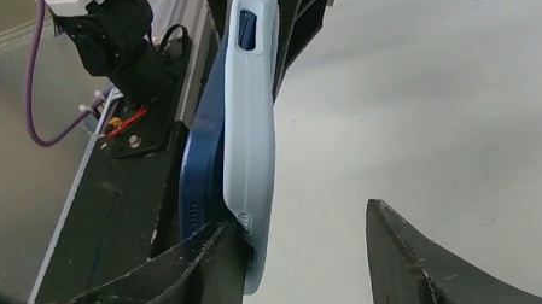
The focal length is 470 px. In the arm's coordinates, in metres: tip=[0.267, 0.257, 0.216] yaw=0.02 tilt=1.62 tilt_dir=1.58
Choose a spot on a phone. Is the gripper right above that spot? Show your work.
Phone: pixel (200, 177)
Spot straight below the gripper: (307, 207)
Offset right in the image ≈ -0.014 m
Offset up in the image ≈ -0.016 m (measured parallel to the ground, though from here the point appears above the landing spot)
Image right, in the arm's axes = (cos(yaw), sin(yaw)) = (cos(0.02), sin(0.02)) = (1.000, 0.020)
Image up, in the arm's axes = (-sin(yaw), cos(yaw)) = (-0.020, 1.000)
Move = offset right * image right + offset up * image up = -0.014 * (1.000, 0.020) + (-0.016) * (-0.020, 1.000) = (-0.014, -0.016) m
Target = tip + move = (0.267, 0.257) + (-0.014, -0.016) = (0.253, 0.241) m
Length of the move = sqrt((-0.014)^2 + (-0.016)^2) = 0.021 m
Lined up (within 0.02 m)? 0.021 >= 0.02, so no
